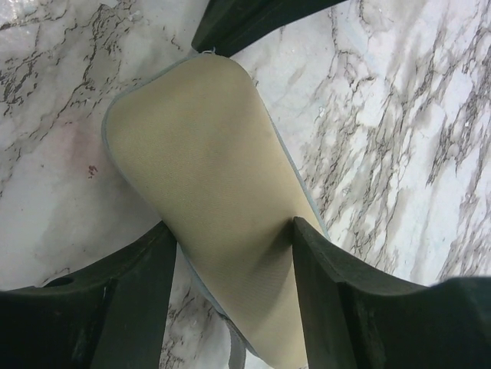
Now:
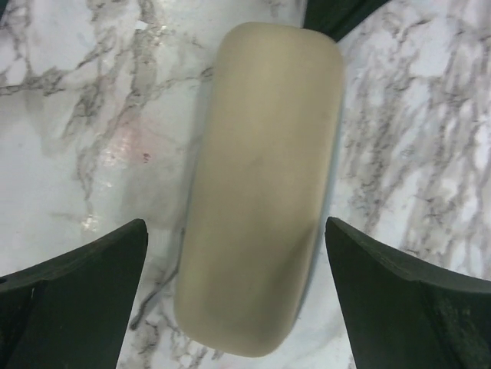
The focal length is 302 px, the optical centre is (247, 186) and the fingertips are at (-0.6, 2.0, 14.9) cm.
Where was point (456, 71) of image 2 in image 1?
[384, 126]
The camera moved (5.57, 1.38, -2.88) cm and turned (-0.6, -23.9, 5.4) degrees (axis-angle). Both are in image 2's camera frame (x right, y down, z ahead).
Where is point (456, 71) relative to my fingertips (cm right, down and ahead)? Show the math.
In image 1: (384, 126)
Lens distortion: small
With the camera's turn undone = (384, 126) rotated by (0.6, 23.9, -5.4) degrees = (576, 76)
Disparity in x = 576 - 456 = 120 px
Pixels from centre = 576 - 247 = 329 px
Depth = (focal length × move right - pixels from centre × move ahead) / disparity = (302 × 5.57 - 329 × (-2.88)) / 120 = (1682.14 - (-947.52)) / 120 = 2629.66 / 120 = 21.9 cm
Right of the camera ≈ 15.4 cm
Down from the camera ≈ -8.4 cm
From the fingertips = (right, down, depth) - fingertips = (15.4, -8.4, 21.9) - (-0.6, 2.0, 14.9) = (16.0, -10.4, 7.0) cm
Between the fingers? no
